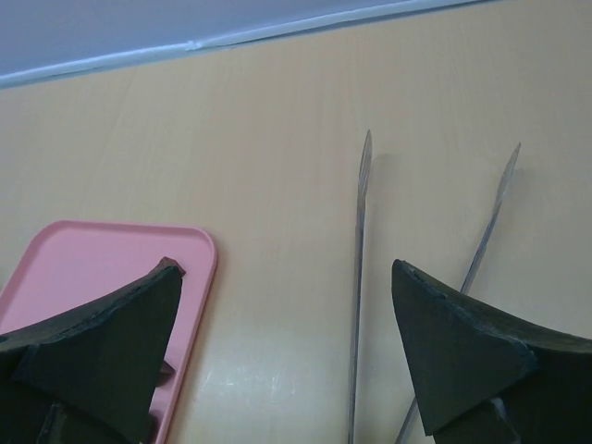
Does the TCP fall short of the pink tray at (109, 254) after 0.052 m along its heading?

yes

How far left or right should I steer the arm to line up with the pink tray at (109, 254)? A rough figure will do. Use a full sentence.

Lining my fingers up with the pink tray at (109, 254) takes a sideways move of 0.18 m left.

